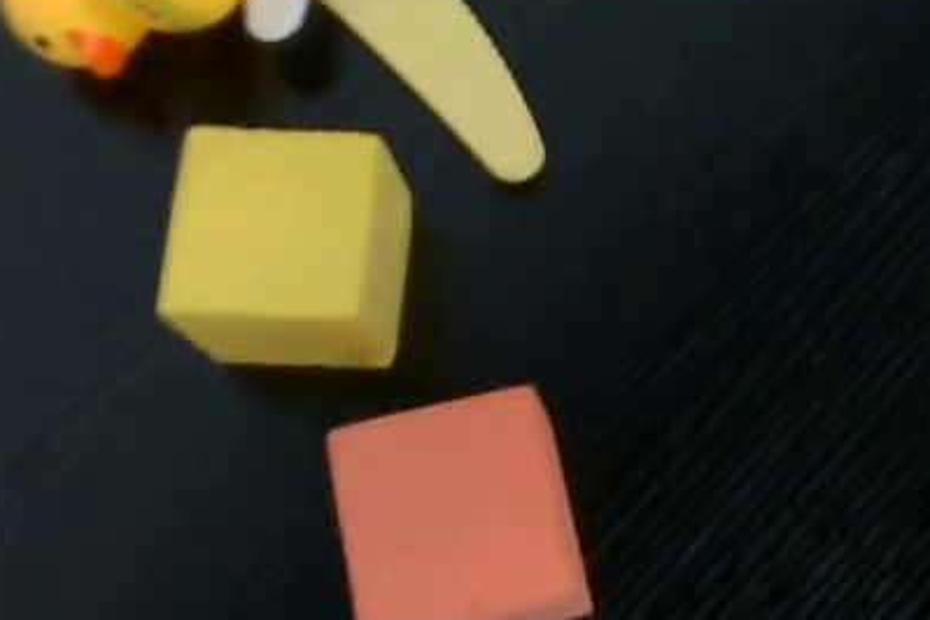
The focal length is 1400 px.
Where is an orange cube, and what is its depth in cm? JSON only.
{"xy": [451, 495], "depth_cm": 22.4}
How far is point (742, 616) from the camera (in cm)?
24.9
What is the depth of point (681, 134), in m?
0.282
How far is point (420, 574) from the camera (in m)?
0.220
